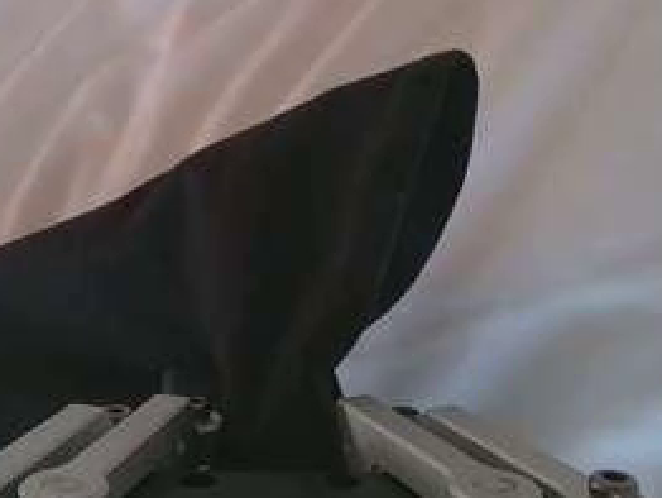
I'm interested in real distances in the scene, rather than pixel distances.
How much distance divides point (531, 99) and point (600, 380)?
0.307 ft

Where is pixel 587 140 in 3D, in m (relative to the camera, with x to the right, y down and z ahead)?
(0.074, -0.032, 0.298)

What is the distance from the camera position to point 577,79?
0.31 metres

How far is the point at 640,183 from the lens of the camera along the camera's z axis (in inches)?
11.27

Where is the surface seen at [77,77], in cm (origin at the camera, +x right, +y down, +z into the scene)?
(-11.1, -7.5, 42.1)

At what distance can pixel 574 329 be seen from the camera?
26.7cm

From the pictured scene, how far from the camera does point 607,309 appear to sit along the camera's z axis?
10.55 inches

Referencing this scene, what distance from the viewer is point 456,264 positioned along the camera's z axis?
0.943 feet

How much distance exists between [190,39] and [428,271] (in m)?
0.17

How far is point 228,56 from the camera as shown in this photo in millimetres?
383

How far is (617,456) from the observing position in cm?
24.5

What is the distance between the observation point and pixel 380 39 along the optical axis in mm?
343

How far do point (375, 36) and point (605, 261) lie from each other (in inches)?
4.63

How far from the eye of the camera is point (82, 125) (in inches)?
15.60

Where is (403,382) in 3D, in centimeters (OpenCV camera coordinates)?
(1.8, 3.5, 27.3)
